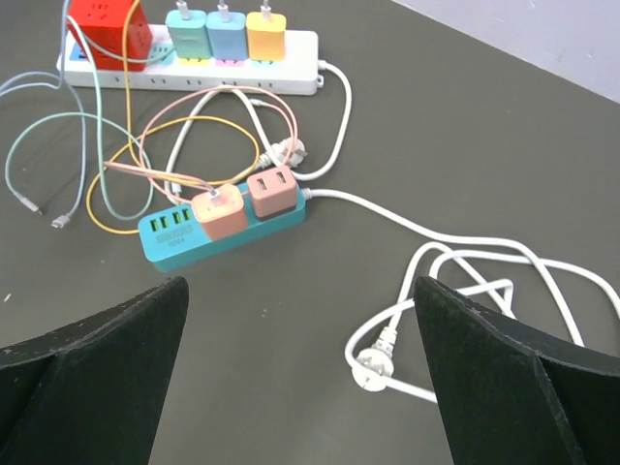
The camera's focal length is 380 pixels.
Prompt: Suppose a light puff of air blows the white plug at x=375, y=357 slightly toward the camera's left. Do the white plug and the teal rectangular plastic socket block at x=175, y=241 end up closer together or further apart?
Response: Closer together.

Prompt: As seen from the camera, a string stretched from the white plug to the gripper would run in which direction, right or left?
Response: Left.

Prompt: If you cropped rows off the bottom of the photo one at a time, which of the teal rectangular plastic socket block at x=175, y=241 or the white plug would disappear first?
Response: The white plug.

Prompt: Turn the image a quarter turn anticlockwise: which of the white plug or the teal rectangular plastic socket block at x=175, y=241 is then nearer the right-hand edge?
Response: The white plug.

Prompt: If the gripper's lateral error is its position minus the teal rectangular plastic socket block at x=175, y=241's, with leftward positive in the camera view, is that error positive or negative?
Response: Negative.

